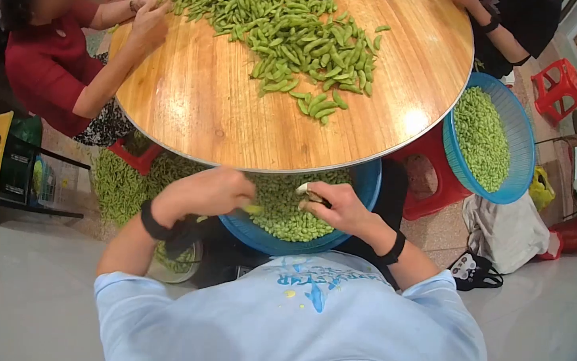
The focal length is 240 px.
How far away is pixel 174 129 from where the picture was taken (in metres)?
0.452

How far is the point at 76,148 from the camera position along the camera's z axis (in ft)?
4.423

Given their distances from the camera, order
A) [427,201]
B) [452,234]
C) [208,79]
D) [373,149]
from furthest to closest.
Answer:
[452,234] > [427,201] > [208,79] > [373,149]

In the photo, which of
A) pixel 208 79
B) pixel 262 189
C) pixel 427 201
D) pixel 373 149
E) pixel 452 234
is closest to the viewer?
pixel 373 149

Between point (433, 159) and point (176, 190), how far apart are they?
80.3 cm

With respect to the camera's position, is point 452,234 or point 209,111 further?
point 452,234

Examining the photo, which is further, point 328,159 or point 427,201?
point 427,201

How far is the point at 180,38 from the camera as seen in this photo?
0.490m

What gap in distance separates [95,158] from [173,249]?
149.4 centimetres

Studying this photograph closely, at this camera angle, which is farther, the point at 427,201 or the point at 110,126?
the point at 427,201

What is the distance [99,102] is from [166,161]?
0.688 meters

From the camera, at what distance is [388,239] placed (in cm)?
36.5

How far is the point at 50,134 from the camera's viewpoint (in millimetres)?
1362

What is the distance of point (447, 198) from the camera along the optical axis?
74.0 centimetres

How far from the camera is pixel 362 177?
0.628 m

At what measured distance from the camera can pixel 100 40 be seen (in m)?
1.409

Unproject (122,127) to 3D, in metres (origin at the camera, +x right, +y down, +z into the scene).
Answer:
(-0.612, -0.180, 0.732)

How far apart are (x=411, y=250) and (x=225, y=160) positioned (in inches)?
14.51

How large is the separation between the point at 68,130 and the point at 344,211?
3.298 feet

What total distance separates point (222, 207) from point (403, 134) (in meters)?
0.342

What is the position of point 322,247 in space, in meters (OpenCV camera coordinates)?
(0.076, 0.151, 0.526)

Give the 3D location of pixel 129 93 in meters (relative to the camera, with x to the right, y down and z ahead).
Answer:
(-0.388, -0.202, 0.476)

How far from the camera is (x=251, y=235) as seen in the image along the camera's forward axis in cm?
55.7
